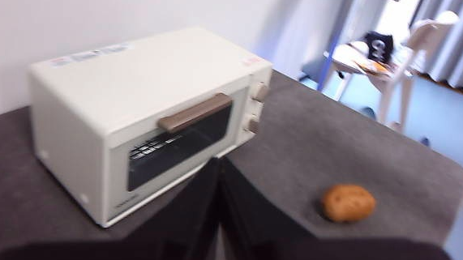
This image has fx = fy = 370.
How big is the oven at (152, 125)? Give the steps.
Real size: about 40.3 cm
Endpoints: (36, 152), (261, 101)
Apparent size = sqrt((261 - 36)^2 + (152 - 101)^2) = 231 px
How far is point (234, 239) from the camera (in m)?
0.092
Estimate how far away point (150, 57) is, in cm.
62.5
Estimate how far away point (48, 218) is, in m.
0.571
